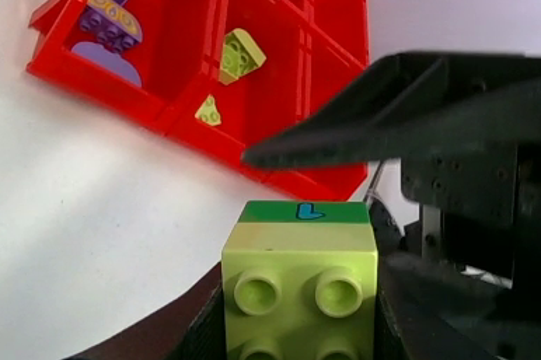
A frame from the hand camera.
> Work out how far the gripper fingertips are from the green brick located at (259, 210). Roughly is fine.
About 3 cm.
> How distant is the lime-green lego located at (299, 262) from the gripper fingertips? Roughly is fine.
About 4 cm straight-line.
